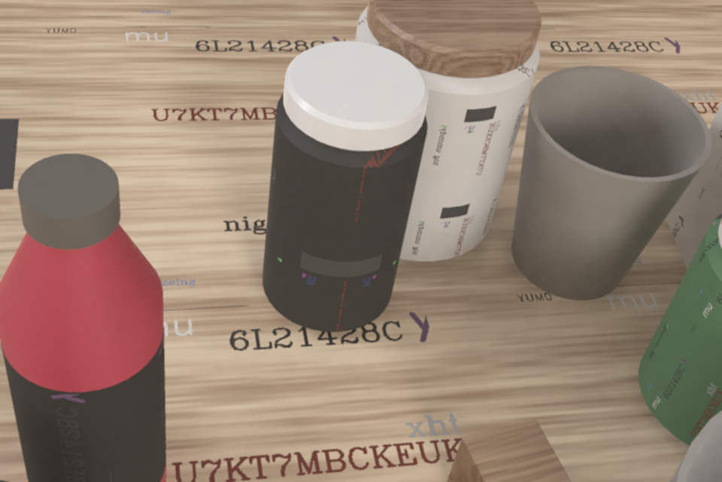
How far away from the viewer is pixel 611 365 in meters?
0.509

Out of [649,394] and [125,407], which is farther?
[649,394]

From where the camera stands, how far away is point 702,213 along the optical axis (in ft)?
1.800

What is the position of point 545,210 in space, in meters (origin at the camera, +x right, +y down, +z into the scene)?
(0.092, -0.015, 0.500)

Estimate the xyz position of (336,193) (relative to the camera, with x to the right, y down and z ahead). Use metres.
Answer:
(-0.010, -0.020, 0.429)

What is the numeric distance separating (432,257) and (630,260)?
0.337 feet

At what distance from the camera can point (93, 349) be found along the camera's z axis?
326 millimetres

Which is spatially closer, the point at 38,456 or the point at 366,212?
the point at 38,456

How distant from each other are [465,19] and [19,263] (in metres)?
0.240

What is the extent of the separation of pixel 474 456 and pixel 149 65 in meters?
0.349

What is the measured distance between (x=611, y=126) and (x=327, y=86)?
190mm

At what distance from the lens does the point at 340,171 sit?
1.380 feet

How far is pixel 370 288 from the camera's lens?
479 mm

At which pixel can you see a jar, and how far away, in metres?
[463, 108], 0.465 metres

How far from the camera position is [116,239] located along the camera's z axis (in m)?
0.324

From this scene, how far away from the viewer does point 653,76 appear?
0.701 meters

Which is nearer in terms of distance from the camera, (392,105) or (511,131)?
(392,105)

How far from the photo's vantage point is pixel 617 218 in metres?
0.482
